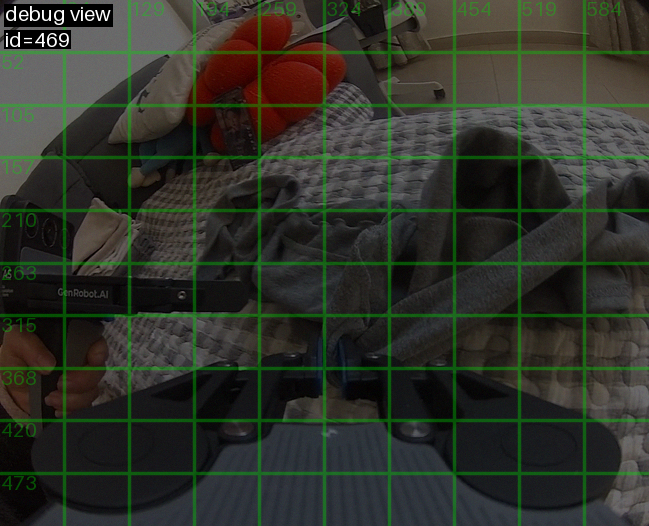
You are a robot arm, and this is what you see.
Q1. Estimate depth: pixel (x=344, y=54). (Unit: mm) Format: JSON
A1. {"value_mm": 670}

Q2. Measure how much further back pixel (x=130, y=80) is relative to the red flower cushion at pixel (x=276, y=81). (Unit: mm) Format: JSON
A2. {"value_mm": 260}

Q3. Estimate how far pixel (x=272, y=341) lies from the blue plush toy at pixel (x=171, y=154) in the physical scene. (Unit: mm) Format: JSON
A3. {"value_mm": 684}

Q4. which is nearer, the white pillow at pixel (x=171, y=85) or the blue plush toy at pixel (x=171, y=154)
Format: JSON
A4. {"value": "white pillow"}

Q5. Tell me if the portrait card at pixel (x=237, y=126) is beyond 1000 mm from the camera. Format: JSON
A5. {"value": false}

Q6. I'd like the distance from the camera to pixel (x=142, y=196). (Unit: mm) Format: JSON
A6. {"value_mm": 723}

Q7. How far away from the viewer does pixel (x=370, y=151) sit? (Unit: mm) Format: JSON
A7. {"value_mm": 368}

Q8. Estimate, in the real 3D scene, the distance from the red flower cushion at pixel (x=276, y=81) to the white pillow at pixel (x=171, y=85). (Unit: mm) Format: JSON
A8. {"value_mm": 264}

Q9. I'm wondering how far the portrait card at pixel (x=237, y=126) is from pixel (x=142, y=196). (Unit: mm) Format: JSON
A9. {"value_mm": 410}

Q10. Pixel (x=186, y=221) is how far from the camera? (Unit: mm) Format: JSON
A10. {"value_mm": 552}

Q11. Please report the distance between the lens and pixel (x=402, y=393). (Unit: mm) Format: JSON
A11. {"value_mm": 68}

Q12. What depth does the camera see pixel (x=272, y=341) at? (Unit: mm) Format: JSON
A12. {"value_mm": 254}

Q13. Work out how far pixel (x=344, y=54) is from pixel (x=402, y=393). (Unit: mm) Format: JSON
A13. {"value_mm": 861}

